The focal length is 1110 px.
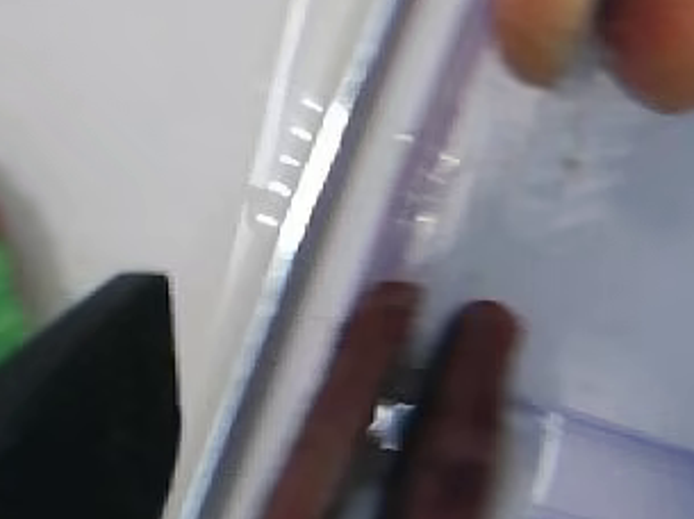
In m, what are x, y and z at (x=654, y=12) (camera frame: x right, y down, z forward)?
(0.067, -0.053, 0.232)

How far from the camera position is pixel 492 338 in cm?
26.4

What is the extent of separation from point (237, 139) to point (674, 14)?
137 mm

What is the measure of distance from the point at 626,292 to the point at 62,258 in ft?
0.53

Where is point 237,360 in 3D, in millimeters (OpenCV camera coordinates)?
(-30, 27, 318)

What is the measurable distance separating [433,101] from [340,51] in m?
0.03

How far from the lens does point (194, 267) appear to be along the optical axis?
1.063 feet

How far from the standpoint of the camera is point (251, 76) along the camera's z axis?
12.44 inches

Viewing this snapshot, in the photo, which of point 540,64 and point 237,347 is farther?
point 237,347

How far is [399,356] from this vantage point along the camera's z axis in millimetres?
268

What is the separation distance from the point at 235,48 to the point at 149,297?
21.0 cm

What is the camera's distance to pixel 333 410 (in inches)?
10.25

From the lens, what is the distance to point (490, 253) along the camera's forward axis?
31.9 centimetres

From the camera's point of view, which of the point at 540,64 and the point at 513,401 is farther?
the point at 513,401

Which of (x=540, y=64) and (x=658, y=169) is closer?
(x=540, y=64)

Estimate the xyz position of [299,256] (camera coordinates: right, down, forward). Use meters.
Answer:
(-0.013, -0.001, 0.316)

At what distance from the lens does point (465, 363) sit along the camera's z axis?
0.844 ft

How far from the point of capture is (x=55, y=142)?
32.1 cm

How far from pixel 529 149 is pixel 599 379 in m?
0.07

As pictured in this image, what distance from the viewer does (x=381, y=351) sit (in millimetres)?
263

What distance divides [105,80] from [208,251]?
5.6cm
